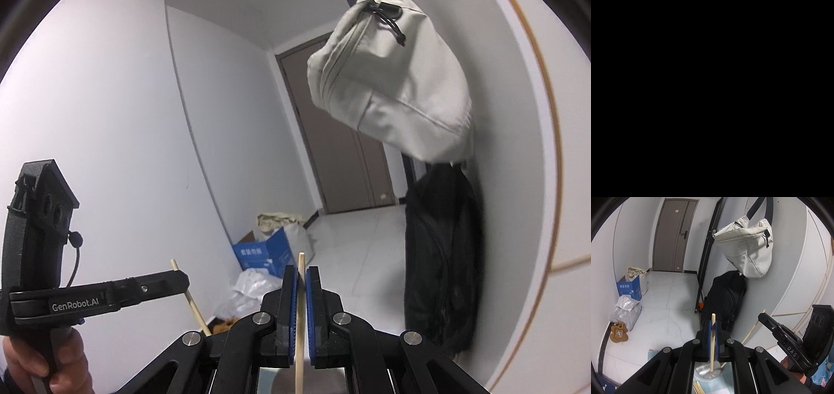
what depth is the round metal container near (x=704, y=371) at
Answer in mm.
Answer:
245 millimeters
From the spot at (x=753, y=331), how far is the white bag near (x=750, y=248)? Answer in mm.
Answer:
358 millimeters
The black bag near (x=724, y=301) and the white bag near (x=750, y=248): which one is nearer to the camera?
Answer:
the white bag
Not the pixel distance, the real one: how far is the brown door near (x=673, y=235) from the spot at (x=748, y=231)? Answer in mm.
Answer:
2163 millimeters
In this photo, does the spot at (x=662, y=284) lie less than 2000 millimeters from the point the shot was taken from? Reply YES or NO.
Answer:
YES
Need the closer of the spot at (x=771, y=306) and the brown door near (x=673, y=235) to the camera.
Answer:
the spot at (x=771, y=306)
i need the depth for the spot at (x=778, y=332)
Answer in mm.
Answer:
112 millimeters
